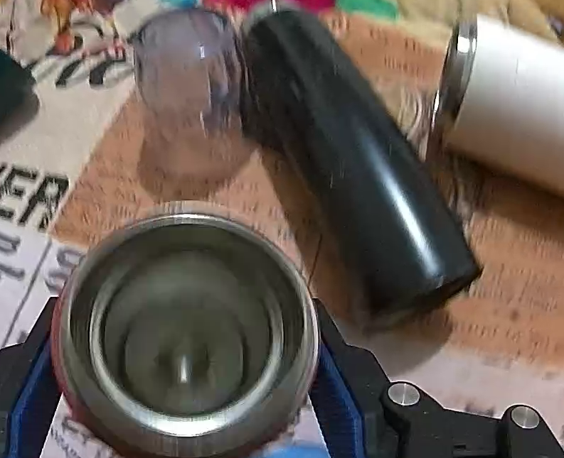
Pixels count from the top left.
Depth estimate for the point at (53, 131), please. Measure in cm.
28.6 cm

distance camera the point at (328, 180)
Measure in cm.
20.4 cm

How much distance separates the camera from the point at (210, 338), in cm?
8.5 cm

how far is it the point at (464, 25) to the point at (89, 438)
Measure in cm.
30.5 cm

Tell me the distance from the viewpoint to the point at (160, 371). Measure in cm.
8.2 cm

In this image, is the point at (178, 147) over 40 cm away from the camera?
no

